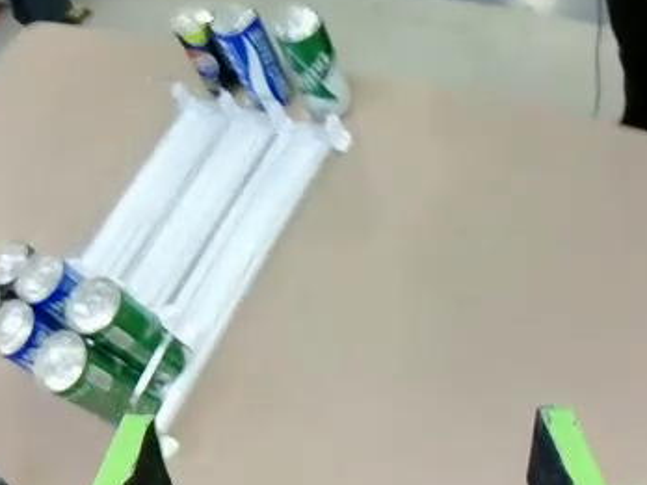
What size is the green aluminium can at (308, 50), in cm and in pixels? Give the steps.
Real size ≈ 12.9 cm
Opposite edges: (288, 6), (338, 114)
Apparent size = √((338 − 288)² + (114 − 6)²) = 119 px
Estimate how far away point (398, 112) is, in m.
0.728
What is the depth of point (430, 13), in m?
2.128
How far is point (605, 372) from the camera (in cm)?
52.7
